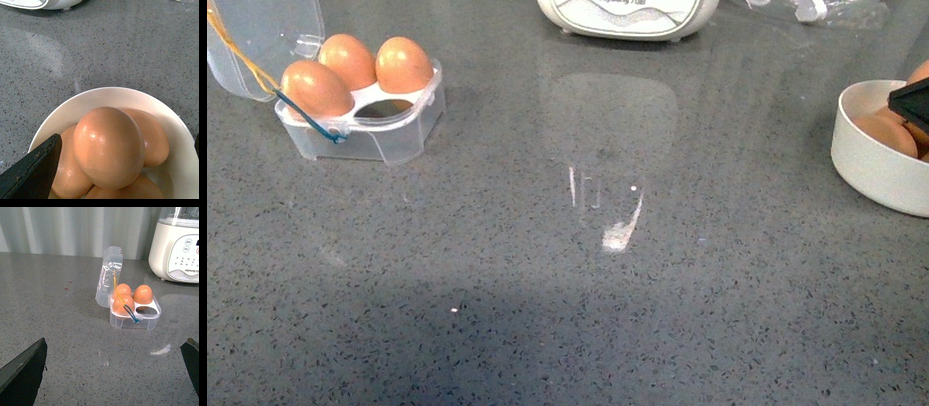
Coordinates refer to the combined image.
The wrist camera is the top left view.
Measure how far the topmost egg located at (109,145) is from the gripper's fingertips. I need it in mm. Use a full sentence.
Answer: The topmost egg located at (109,145) lies roughly 19 mm from the fingertips.
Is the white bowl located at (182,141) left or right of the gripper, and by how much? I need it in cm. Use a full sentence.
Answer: The TCP must translate sideways to align with the white bowl located at (182,141), by 4.3 cm right.
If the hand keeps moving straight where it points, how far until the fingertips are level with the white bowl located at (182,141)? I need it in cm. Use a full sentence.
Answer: Depth-wise, along the approach, the white bowl located at (182,141) lies in front of the fingers by 1.3 cm.
